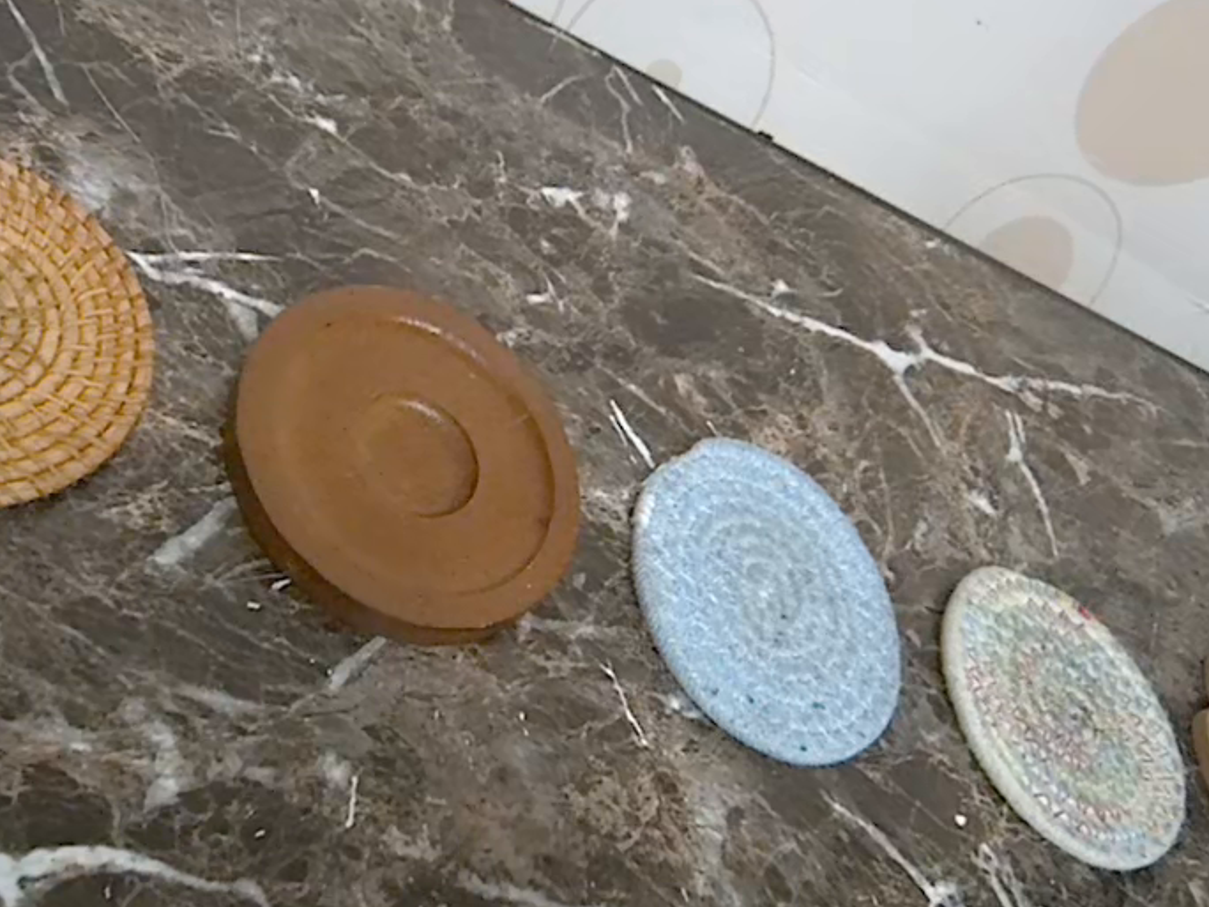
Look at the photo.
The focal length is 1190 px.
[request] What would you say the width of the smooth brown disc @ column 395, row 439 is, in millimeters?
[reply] About 107 mm, judging by the image.
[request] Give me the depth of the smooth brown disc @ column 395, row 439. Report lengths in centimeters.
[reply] 34.9 cm or so.
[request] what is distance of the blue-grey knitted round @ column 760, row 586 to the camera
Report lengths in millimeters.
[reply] 390 mm or so.
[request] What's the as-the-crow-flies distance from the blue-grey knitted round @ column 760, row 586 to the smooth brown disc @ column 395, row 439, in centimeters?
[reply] roughly 13.2 cm
